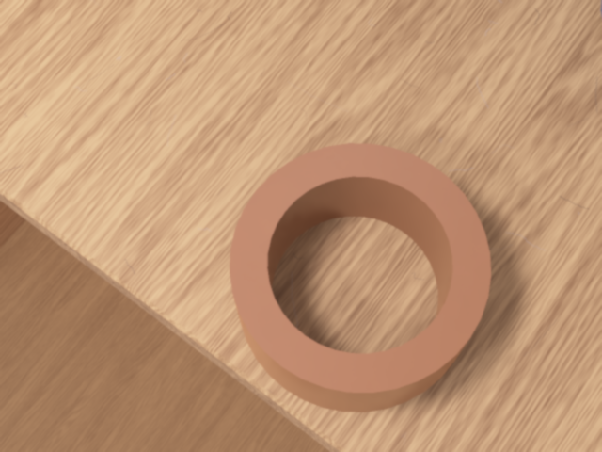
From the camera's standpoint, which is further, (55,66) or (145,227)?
(55,66)

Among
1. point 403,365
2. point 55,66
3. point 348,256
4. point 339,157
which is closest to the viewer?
point 403,365

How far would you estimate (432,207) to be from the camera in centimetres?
40.2

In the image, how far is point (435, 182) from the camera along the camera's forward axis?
406 mm

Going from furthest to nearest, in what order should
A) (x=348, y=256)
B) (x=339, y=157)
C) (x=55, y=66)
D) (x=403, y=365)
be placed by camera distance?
(x=55, y=66) > (x=348, y=256) > (x=339, y=157) > (x=403, y=365)

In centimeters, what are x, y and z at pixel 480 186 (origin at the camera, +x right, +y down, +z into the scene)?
(8.5, -1.9, 45.6)

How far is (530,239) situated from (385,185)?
0.083m

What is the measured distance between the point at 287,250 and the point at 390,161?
0.230ft

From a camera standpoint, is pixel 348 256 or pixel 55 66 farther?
pixel 55 66

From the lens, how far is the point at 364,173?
1.336 ft

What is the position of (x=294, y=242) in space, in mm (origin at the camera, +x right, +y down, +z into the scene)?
(-3, 8, 448)

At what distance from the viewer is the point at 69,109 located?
472 mm

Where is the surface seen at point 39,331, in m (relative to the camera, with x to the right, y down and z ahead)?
(-0.373, 0.151, 1.374)

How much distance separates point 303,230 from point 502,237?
9.3 centimetres

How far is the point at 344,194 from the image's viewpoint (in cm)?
42.5

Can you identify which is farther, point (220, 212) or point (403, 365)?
point (220, 212)

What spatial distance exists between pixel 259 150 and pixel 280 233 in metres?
0.063

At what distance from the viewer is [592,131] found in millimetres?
466

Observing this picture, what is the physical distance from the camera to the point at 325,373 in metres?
0.378

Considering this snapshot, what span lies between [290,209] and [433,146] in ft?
0.311

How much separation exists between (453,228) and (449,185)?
1.9 cm

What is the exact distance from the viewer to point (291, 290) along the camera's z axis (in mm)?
440

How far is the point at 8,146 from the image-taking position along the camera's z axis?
1.527 ft
